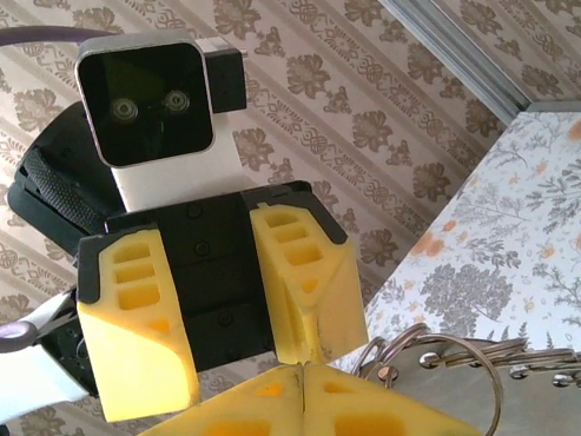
Could you check if the point at (338,334) is closer to the camera than 0.09 m?
Answer: no
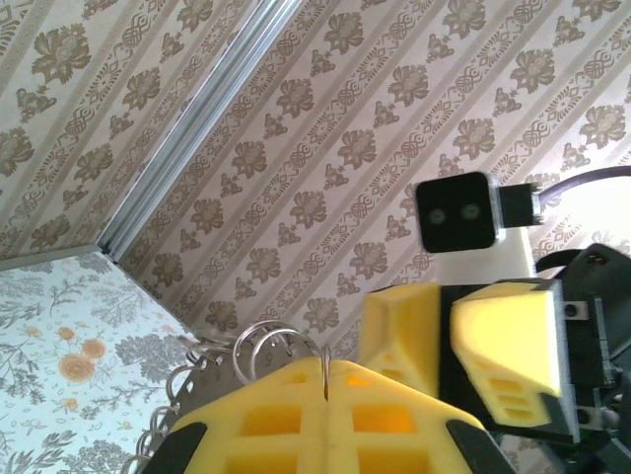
Could you check if the point at (344,282) is closer to the camera than 1.6 m?
Answer: yes
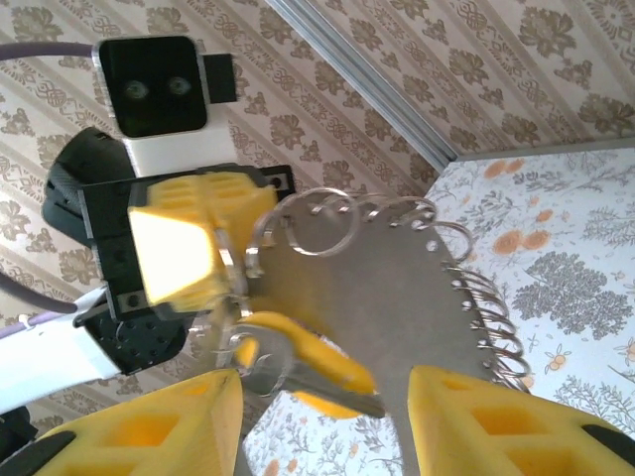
Could you check if the point at (574,106) is closer to the camera than 0.7 m?
Answer: yes
